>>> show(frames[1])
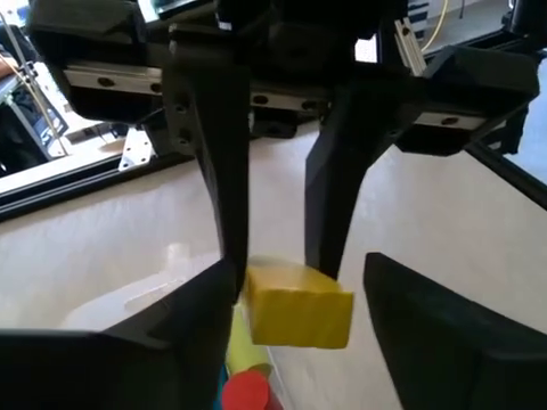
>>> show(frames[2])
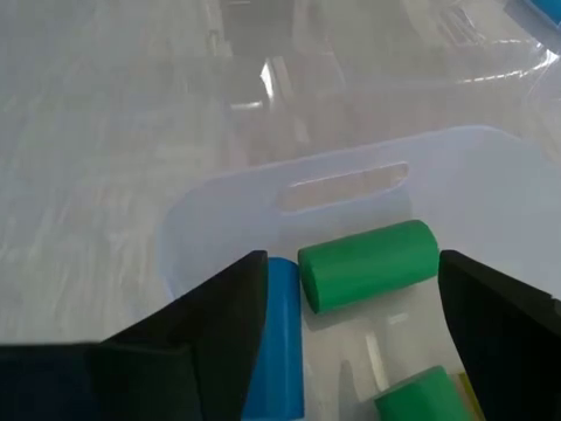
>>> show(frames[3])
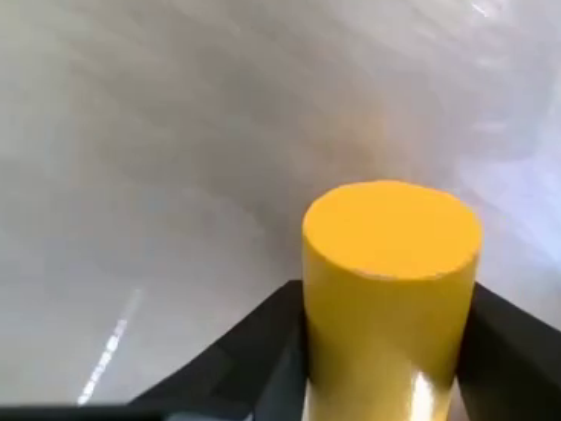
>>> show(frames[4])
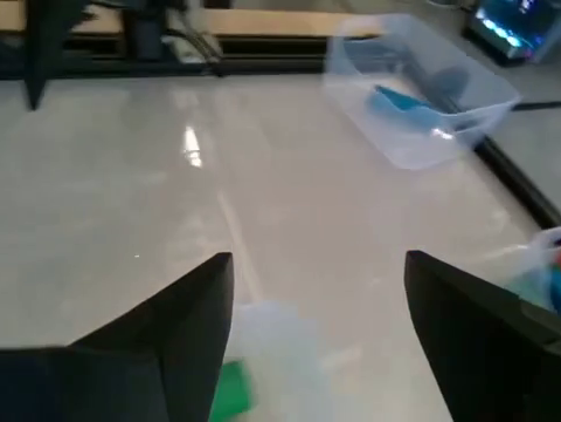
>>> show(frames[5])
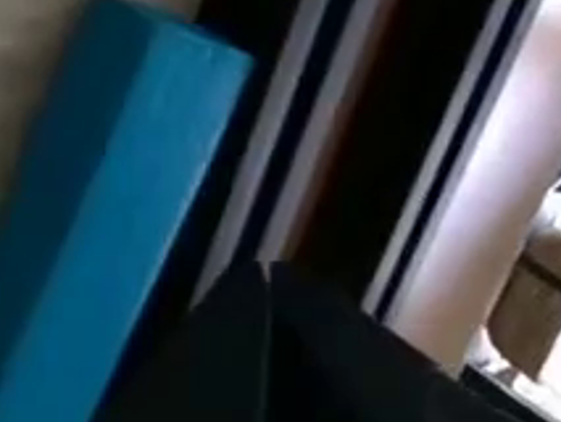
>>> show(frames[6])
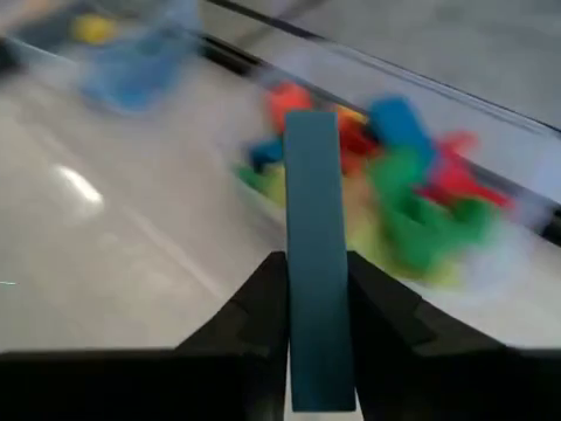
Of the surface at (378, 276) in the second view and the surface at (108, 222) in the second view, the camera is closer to the surface at (378, 276) in the second view.
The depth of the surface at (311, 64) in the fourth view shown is 0.502 m.
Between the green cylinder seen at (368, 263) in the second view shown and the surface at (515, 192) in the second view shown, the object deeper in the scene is the surface at (515, 192) in the second view shown.
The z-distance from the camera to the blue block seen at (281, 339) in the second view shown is 0.147 m.
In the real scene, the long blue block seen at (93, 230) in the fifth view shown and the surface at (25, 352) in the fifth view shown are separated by 0.023 m, point to point.
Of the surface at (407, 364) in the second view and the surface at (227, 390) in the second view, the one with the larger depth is the surface at (407, 364) in the second view.
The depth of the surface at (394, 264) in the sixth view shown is 0.203 m.
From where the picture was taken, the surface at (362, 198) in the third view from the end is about 0.380 m away.
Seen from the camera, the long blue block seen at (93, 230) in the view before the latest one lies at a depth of 0.134 m.
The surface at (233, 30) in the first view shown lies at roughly 0.131 m from the camera.
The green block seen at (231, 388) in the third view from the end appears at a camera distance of 0.216 m.
